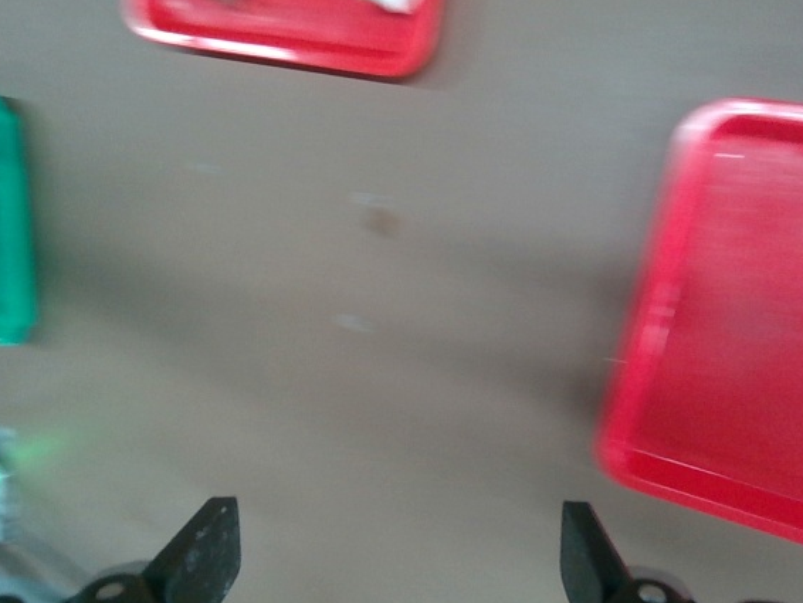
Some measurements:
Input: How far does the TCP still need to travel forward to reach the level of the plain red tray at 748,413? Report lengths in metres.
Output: 0.299m
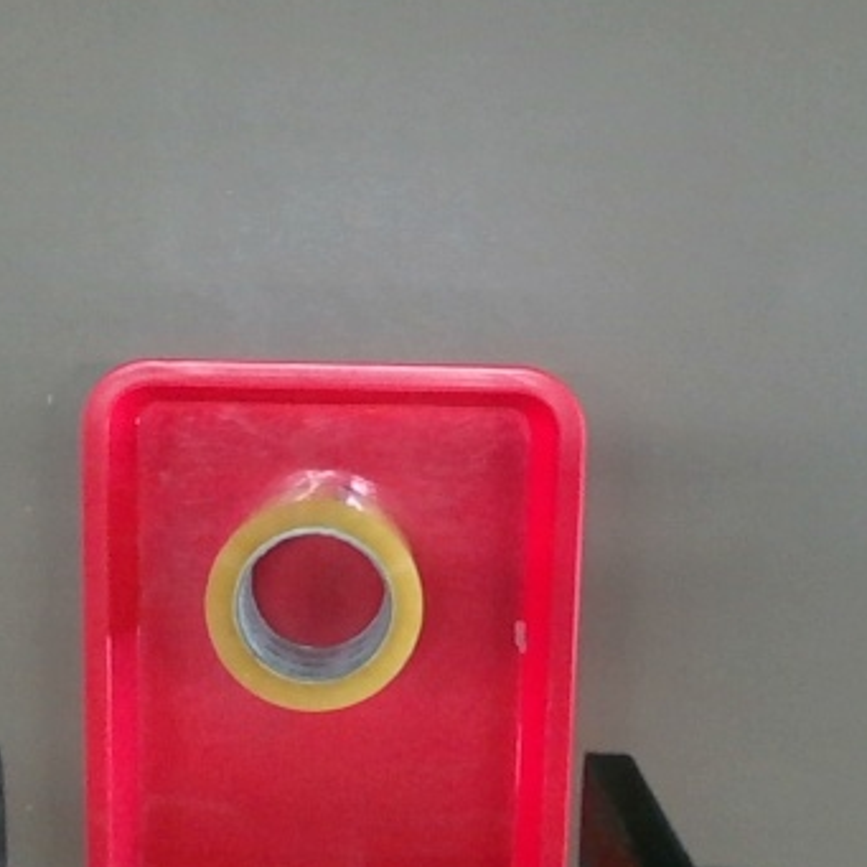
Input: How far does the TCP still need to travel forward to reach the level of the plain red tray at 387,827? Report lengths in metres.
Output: 0.385m
